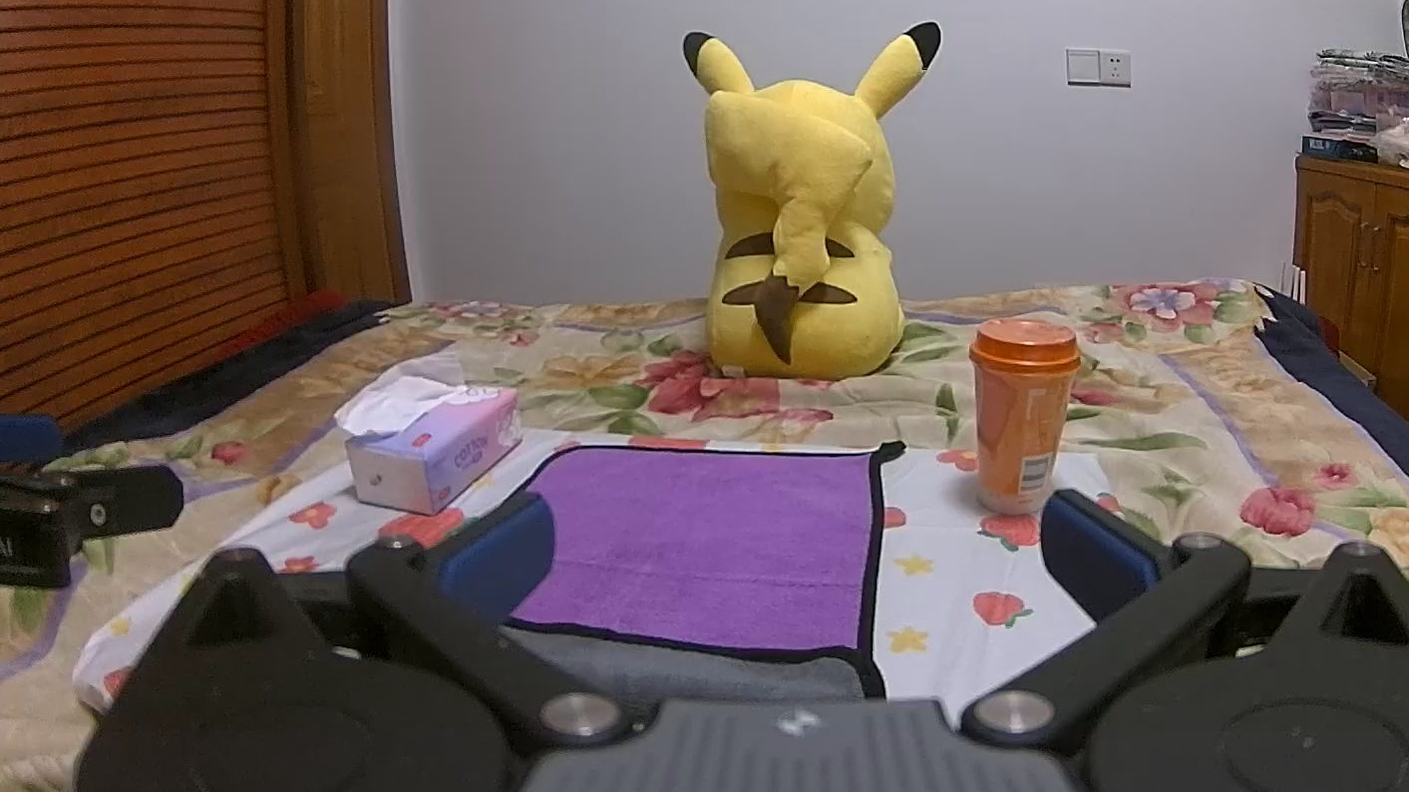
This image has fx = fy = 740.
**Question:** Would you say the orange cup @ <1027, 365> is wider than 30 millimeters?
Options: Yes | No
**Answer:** Yes

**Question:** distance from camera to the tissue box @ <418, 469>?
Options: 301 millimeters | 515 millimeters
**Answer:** 515 millimeters

